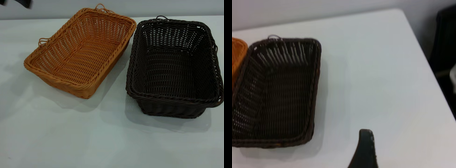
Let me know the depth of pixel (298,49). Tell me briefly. Along the camera's viewing axis, pixel (298,49) is 583 millimetres out.
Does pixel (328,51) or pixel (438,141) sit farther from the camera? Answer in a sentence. Of the two, pixel (328,51) and pixel (438,141), the farther is pixel (328,51).
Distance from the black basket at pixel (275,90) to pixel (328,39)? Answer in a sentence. Between pixel (328,39) and the black basket at pixel (275,90), the distance is 230 millimetres.
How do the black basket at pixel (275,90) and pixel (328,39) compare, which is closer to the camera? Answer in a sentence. Of the two, the black basket at pixel (275,90) and pixel (328,39), the one nearest the camera is the black basket at pixel (275,90).
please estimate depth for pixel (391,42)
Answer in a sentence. From where the picture was taken, pixel (391,42) is about 645 millimetres away.
